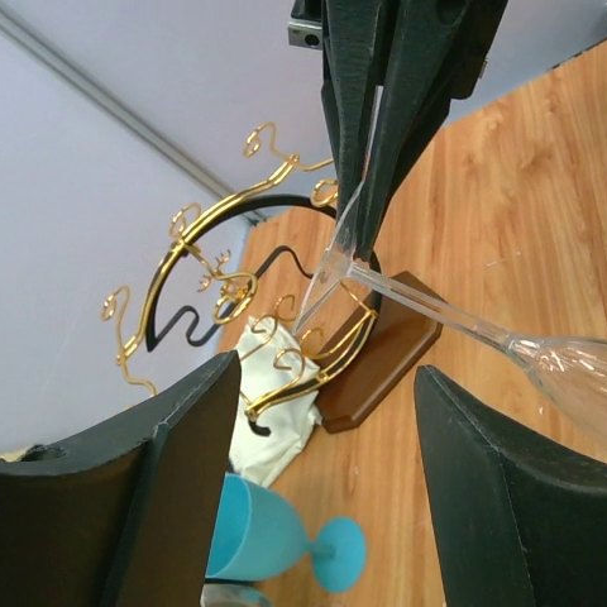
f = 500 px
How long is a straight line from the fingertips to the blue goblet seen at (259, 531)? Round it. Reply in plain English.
The straight-line distance between the gripper tips and the blue goblet seen at (259, 531) is 12 in.

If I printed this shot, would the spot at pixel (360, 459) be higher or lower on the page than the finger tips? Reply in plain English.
In the shot, the spot at pixel (360, 459) appears lower than the finger tips.

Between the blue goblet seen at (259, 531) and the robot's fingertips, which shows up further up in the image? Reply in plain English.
The robot's fingertips are further up in the image.

